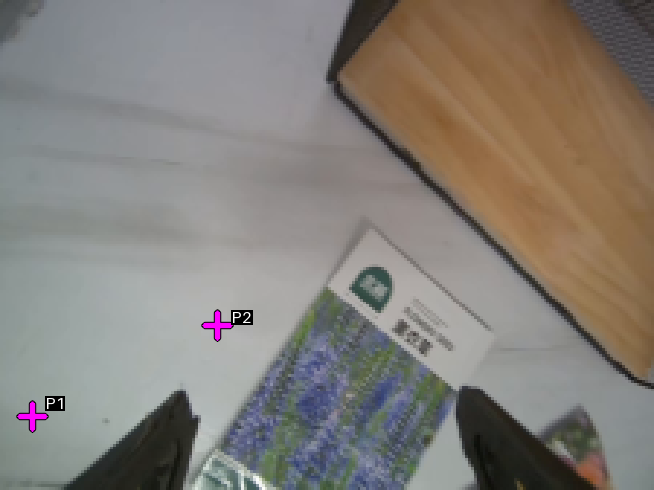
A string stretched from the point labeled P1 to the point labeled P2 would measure 9.6 cm.
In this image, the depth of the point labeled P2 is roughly 15.2 cm.
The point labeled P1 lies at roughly 13.0 cm from the camera.
